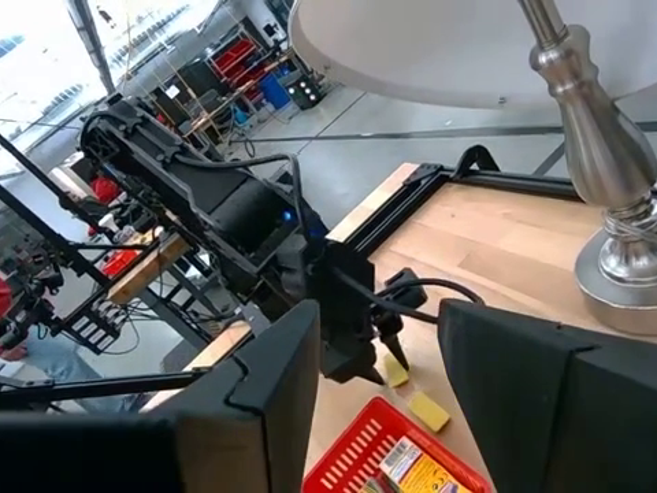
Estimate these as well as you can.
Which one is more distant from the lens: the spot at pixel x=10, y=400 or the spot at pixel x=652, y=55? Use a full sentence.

As for the spot at pixel x=10, y=400 and the spot at pixel x=652, y=55, the farther away is the spot at pixel x=10, y=400.

